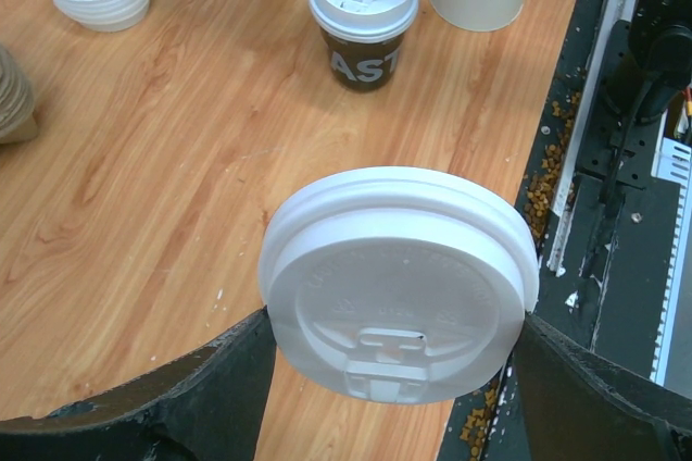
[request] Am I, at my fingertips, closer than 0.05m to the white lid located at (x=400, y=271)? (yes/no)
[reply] Yes
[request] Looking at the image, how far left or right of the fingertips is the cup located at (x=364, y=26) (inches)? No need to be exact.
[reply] Measured sideways from the fingers, the position of the cup located at (x=364, y=26) is 1in left.
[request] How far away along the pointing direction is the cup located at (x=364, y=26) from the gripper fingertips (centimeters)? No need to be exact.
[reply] The forward offset of the cup located at (x=364, y=26) from the gripper's fingertips along the approach axis is 29cm.
